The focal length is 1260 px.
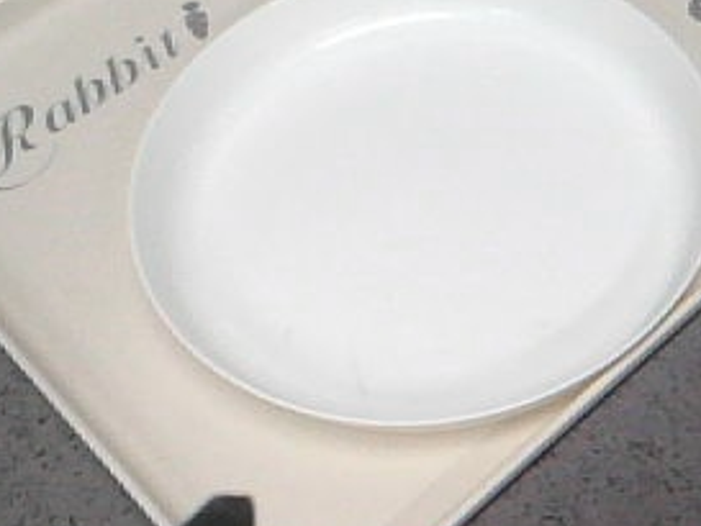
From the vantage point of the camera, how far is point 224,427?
0.37 metres

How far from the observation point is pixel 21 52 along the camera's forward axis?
47.4 centimetres

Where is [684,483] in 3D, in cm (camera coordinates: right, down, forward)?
(9.1, 6.1, 33.6)

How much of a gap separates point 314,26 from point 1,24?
11.7 centimetres

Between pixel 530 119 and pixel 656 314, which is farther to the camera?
pixel 530 119

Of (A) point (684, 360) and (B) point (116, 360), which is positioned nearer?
(A) point (684, 360)

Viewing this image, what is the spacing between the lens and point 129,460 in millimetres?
368

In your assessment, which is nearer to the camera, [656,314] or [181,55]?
[656,314]

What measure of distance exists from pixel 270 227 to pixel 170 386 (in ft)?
0.20

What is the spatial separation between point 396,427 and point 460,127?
0.379ft

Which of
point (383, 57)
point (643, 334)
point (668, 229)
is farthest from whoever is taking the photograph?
point (383, 57)

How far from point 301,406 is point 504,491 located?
62 mm

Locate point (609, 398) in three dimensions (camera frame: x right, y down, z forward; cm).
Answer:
(7.4, 3.9, 35.4)

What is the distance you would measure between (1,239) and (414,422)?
0.16m

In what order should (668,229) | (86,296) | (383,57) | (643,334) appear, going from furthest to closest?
(383,57)
(86,296)
(668,229)
(643,334)

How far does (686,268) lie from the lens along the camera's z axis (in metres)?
0.36

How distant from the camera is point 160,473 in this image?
364 mm

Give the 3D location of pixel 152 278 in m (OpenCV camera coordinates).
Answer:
(-0.058, 0.005, 0.385)

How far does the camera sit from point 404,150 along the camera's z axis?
1.361 ft

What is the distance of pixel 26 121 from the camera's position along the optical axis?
0.45 m

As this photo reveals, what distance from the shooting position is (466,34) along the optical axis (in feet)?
1.44

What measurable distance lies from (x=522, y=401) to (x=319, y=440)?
60 millimetres

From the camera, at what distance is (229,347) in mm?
380
